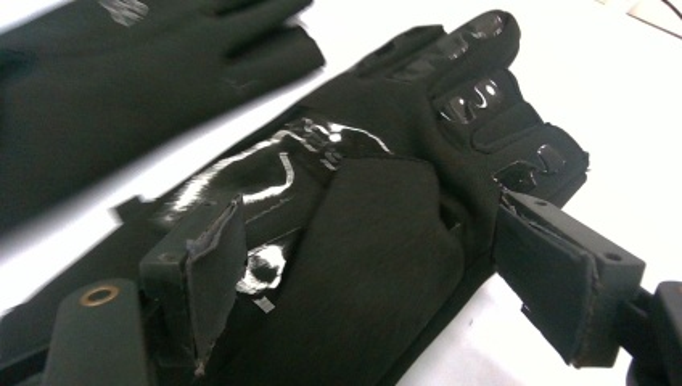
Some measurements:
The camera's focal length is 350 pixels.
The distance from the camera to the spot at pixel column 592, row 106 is 16.0 cm.
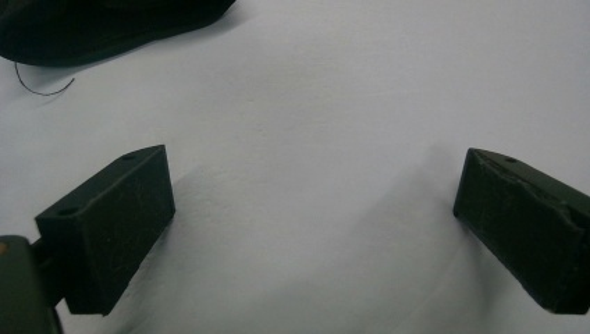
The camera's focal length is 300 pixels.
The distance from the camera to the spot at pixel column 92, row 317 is 7.8 cm.
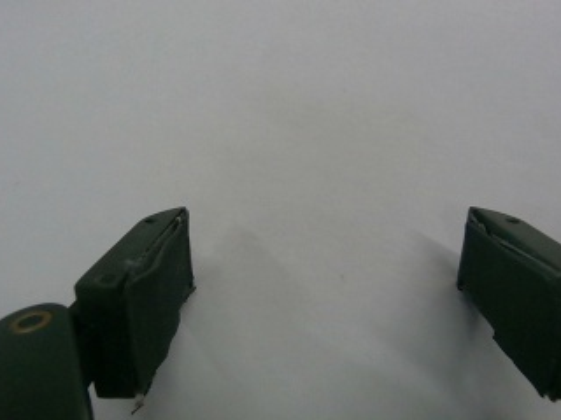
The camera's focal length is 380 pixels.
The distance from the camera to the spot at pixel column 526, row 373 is 6.8 cm.
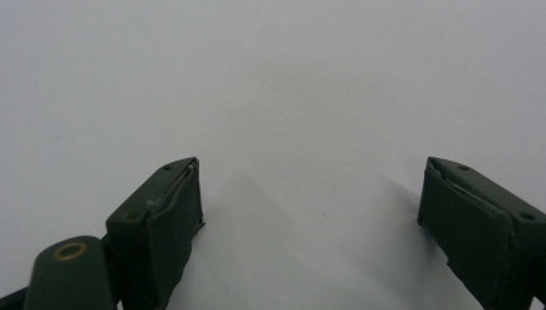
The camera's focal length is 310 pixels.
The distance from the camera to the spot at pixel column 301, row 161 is 11.5 cm.
